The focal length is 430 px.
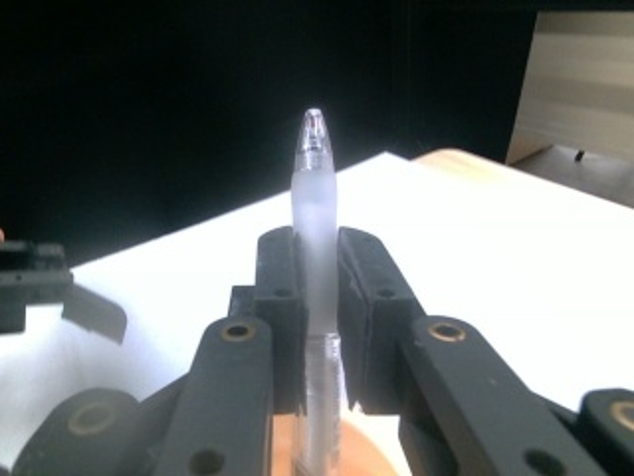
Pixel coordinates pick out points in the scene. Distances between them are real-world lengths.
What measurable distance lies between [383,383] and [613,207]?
44.8 cm

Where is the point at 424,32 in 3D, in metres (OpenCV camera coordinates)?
(0.291, -0.558, 1.198)

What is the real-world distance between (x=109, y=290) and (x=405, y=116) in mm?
969

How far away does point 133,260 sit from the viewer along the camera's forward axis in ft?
1.331

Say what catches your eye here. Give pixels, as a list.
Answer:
- clear pen (314,260)

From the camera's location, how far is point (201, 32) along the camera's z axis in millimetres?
776

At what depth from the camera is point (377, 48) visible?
1.010 m

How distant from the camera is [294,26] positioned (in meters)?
0.875

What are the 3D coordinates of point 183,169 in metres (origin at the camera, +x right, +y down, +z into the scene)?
(-0.270, -0.138, 0.846)

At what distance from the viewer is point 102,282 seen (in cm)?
38.0

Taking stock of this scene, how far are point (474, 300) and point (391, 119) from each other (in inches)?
35.54

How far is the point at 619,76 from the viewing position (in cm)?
131.2

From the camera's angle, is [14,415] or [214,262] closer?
[14,415]

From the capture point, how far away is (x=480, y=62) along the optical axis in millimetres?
1140

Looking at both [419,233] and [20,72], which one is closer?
[419,233]

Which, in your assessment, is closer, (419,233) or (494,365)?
(494,365)

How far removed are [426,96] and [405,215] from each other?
97.2 cm

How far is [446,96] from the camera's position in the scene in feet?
4.073
